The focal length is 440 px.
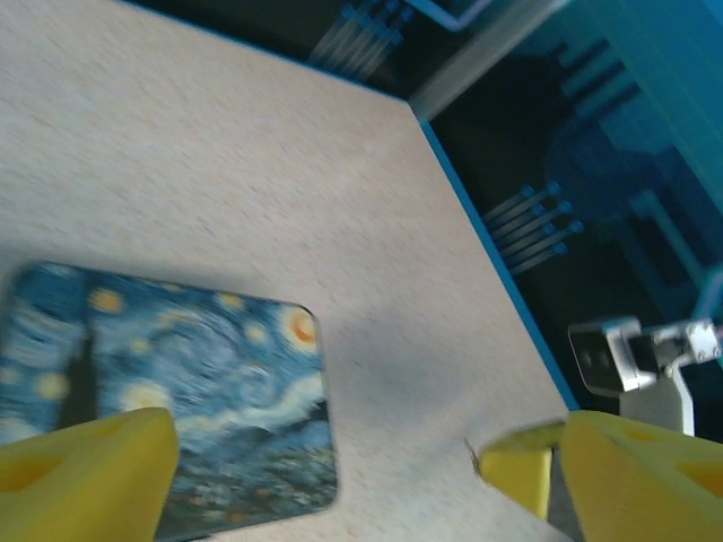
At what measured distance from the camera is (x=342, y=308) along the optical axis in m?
0.443

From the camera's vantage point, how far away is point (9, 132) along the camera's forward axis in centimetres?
30.1

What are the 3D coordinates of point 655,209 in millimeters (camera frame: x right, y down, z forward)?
(432, -89, 638)

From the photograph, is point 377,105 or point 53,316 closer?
point 53,316

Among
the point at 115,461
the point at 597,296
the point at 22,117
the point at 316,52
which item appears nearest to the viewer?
the point at 115,461

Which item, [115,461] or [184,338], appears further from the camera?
[184,338]

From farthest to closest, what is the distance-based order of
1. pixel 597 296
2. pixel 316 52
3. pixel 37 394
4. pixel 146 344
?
pixel 597 296, pixel 316 52, pixel 146 344, pixel 37 394

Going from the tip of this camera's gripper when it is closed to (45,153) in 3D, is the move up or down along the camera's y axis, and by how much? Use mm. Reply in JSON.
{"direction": "up", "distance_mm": 119}

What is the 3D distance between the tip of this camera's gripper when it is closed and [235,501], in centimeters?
16.0

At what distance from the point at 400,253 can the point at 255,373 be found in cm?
33.4

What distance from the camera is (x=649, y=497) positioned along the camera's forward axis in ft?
0.214

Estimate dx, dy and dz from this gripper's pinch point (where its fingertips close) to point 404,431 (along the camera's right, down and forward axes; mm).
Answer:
(41, 121, 328)

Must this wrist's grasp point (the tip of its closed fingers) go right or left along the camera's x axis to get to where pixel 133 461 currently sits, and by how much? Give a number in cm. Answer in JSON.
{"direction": "left", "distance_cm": 4.2}

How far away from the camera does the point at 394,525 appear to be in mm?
363

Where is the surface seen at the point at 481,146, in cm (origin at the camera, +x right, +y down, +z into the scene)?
(22.1, -22.9, 80.7)

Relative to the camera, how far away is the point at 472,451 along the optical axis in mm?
475

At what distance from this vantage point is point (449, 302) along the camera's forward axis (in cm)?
58.7

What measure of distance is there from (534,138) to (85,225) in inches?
26.92

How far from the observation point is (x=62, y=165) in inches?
12.44

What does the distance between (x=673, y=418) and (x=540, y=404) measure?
0.411 metres

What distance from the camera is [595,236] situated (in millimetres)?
694

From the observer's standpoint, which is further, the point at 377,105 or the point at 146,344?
the point at 377,105

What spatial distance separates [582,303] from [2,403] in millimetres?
738

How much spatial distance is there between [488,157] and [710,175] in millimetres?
329

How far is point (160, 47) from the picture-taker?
0.442 metres

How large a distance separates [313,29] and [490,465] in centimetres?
58.5

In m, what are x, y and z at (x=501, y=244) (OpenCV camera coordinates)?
(0.253, -0.047, 0.796)
